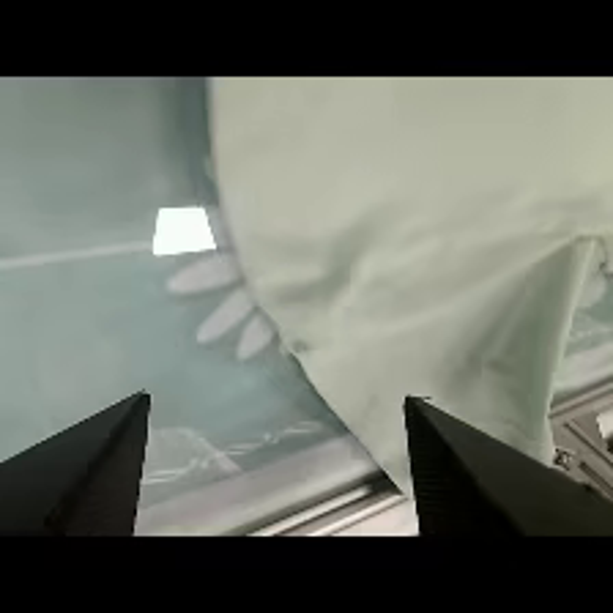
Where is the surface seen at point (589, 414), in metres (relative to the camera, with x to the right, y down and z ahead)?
(0.215, 0.069, 0.465)

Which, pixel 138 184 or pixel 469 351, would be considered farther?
pixel 469 351

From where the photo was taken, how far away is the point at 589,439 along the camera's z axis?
448 millimetres

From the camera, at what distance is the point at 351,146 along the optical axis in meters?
0.208

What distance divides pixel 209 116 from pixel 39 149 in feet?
0.147

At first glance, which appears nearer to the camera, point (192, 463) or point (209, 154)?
point (209, 154)

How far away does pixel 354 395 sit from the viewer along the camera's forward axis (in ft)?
0.980

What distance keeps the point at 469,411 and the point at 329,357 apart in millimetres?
145

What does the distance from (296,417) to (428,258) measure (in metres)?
0.090

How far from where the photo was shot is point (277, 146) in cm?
19.4

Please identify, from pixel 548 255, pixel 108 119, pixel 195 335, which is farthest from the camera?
pixel 548 255

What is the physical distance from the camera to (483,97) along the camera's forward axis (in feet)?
0.741

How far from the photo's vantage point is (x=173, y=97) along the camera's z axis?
0.168 meters

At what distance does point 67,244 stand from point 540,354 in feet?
0.932

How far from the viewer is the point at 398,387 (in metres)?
0.319

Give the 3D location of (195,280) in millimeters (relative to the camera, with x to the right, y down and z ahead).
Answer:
(-28, -12, 209)

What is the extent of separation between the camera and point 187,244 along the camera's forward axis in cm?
19.9

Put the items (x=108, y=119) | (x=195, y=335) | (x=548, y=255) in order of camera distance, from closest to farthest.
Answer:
(x=108, y=119) → (x=195, y=335) → (x=548, y=255)

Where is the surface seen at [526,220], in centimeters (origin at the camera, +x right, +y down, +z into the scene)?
(10.6, -4.3, 29.0)

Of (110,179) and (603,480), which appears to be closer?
(110,179)

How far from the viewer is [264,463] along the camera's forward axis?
0.988ft

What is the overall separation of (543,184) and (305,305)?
12.0 cm

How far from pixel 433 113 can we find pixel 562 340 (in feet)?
0.670
